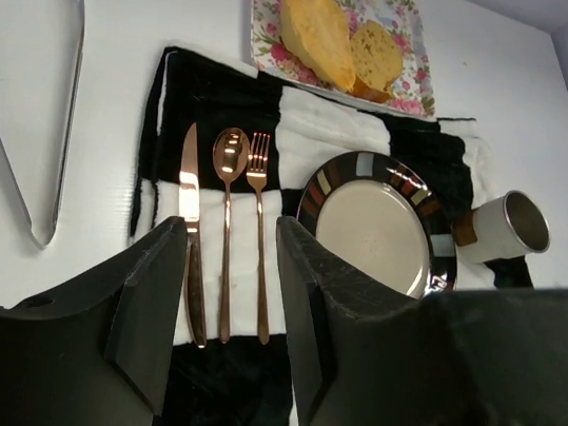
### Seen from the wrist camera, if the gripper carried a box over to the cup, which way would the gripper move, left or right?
Right.

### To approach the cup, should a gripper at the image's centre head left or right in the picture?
Right.

